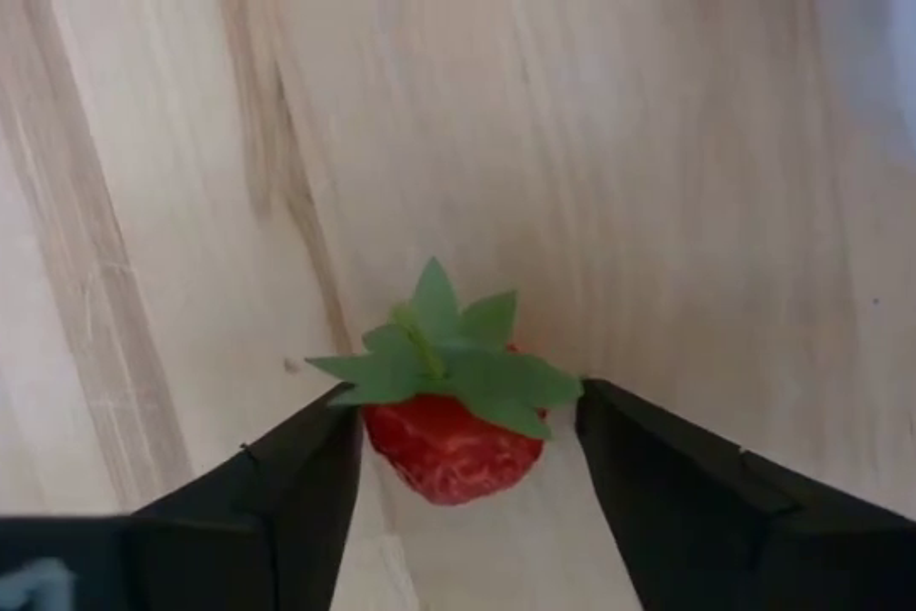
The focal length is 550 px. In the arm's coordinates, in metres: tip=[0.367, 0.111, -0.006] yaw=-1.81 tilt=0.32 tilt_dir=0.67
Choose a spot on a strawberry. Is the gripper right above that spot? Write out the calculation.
Strawberry: pixel (455, 396)
Spot straight below the gripper: (470, 401)
Offset right in the picture ~ 0.000 m
Offset up in the picture ~ 0.006 m
Picture right, in the arm's axes = (cos(yaw), sin(yaw)) = (cos(-1.81), sin(-1.81)) = (-0.237, -0.972)
Picture up, in the arm's axes = (-sin(yaw), cos(yaw)) = (0.972, -0.237)
Move = offset right * picture right + offset up * picture up = 0.000 * (-0.237, -0.972) + 0.006 * (0.972, -0.237) = (0.006, -0.001) m
New position = tip + move = (0.367, 0.111) + (0.006, -0.001) = (0.373, 0.110) m
Length of the move = sqrt(0.006**2 + (-0.001)**2) = 0.006 m
Lined up (within 0.02 m)? 0.006 < 0.02, so yes
